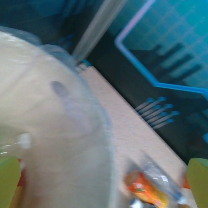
Work out how far the small white cap at 24,141 is from the camera's viewpoint. In millimeters, please. No need to be exact.
342 millimetres
So is the small white cap at 24,141 left of the fingers, or right of them?
left
